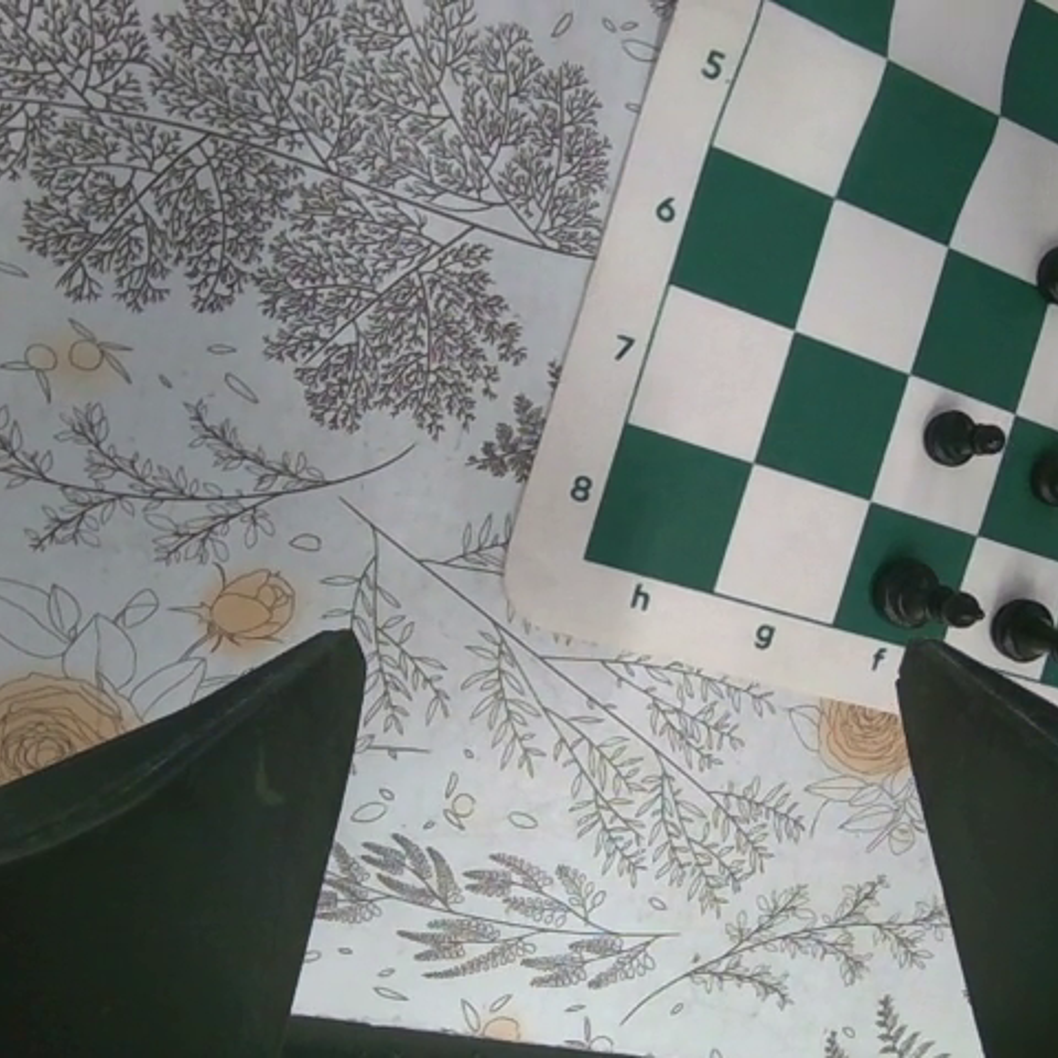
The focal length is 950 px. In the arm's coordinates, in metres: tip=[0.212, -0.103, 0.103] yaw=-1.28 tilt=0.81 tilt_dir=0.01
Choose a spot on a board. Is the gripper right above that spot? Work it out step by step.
Board: pixel (893, 142)
Spot straight below the gripper: (534, 574)
Gap right in the image: about 0.098 m
Gap up in the image: about 0.114 m
Image right, in the arm's axes = (cos(yaw), sin(yaw)) = (cos(-1.28), sin(-1.28)) = (0.287, -0.958)
Image up, in the arm's axes = (-sin(yaw), cos(yaw)) = (0.958, 0.287)
Move = gap right * image right + gap up * image up = 0.098 * (0.287, -0.958) + 0.114 * (0.958, 0.287) = (0.137, -0.061) m
Target = tip + move = (0.212, -0.103) + (0.137, -0.061) = (0.349, -0.164) m
Distance to move = sqrt(0.137^2 + (-0.061)^2) = 0.150 m
Lined up (within 0.02 m)? 0.150 >= 0.02, so no
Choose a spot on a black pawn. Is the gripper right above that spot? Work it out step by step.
Black pawn: pixel (957, 439)
Spot straight below the gripper: (534, 574)
Gap right in the image: about 0.117 m
Gap up in the image: about 0.034 m
Image right, in the arm's axes = (cos(yaw), sin(yaw)) = (cos(-1.28), sin(-1.28)) = (0.287, -0.958)
Image up, in the arm's axes = (-sin(yaw), cos(yaw)) = (0.958, 0.287)
Move = gap right * image right + gap up * image up = 0.117 * (0.287, -0.958) + 0.034 * (0.958, 0.287) = (0.066, -0.102) m
Target = tip + move = (0.212, -0.103) + (0.066, -0.102) = (0.278, -0.205) m
Distance to move = sqrt(0.066^2 + (-0.102)^2) = 0.121 m
Lined up (within 0.02 m)? 0.121 >= 0.02, so no
